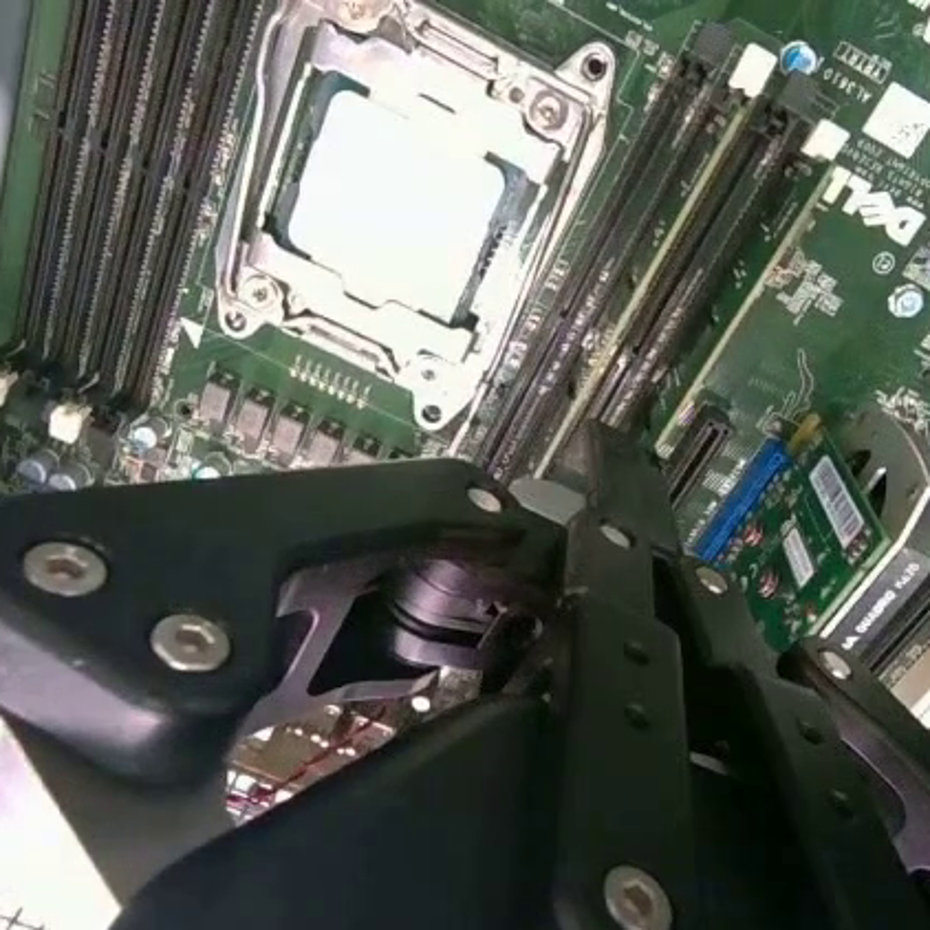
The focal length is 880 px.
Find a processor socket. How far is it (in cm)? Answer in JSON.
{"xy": [413, 170], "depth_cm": 20.0}
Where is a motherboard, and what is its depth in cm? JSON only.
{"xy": [902, 265], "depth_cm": 21.0}
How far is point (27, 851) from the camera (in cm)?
6.9
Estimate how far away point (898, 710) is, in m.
0.115
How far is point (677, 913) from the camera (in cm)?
6.3
